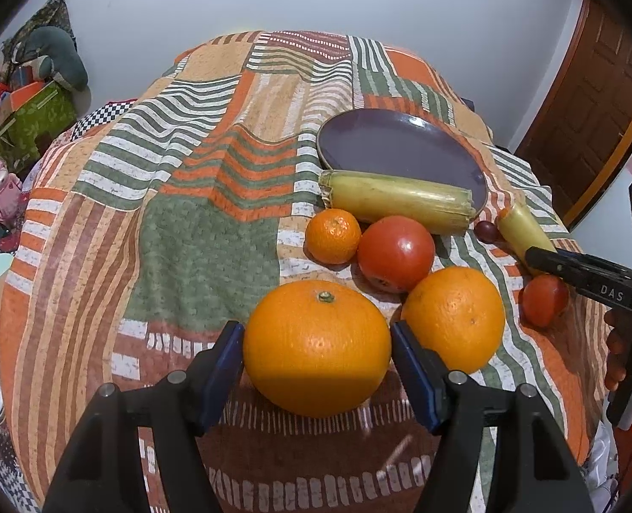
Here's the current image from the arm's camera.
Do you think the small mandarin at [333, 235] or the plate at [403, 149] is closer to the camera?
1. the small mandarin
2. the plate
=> 1. the small mandarin
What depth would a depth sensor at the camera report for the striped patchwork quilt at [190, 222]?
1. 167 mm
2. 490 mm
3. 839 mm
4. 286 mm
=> 1. 167 mm
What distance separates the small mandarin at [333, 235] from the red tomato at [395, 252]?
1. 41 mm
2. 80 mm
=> 1. 41 mm
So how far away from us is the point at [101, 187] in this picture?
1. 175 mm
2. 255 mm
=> 1. 175 mm
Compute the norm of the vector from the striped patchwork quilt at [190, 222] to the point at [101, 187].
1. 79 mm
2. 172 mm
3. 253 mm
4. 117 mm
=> 4. 117 mm
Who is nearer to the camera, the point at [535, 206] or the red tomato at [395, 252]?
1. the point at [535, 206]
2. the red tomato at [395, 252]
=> 2. the red tomato at [395, 252]
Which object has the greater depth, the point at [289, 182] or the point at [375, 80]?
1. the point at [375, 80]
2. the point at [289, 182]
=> 1. the point at [375, 80]
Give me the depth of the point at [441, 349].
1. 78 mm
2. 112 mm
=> 2. 112 mm
